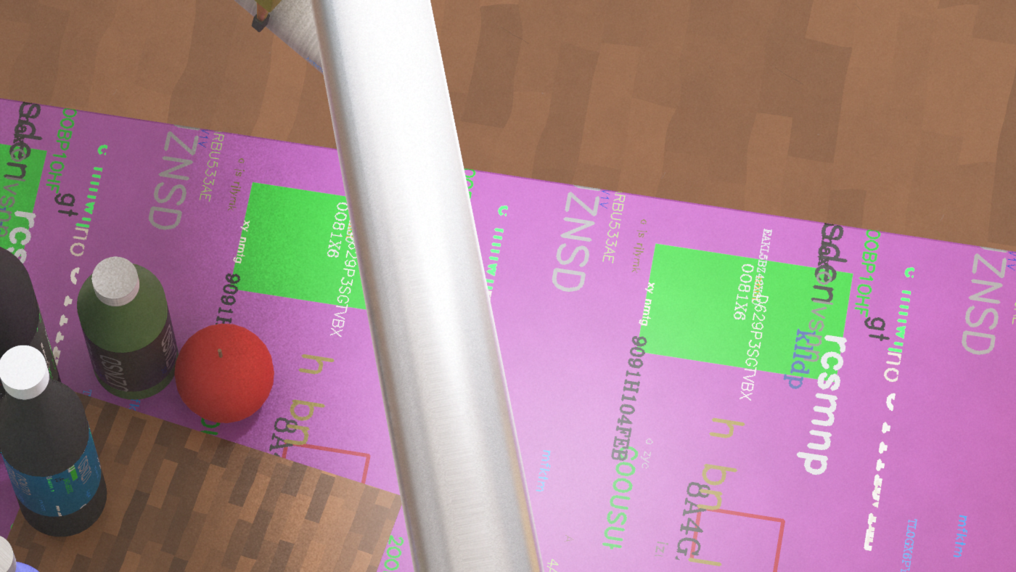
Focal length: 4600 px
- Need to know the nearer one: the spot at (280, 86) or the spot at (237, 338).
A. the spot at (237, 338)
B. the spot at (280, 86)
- A
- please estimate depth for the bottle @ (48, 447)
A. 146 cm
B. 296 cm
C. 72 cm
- B
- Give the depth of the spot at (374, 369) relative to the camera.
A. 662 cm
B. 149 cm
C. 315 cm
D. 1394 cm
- C
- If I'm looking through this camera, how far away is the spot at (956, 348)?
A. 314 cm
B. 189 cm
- A
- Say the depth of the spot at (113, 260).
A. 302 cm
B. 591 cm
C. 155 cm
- A
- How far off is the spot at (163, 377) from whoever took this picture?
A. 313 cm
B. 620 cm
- A
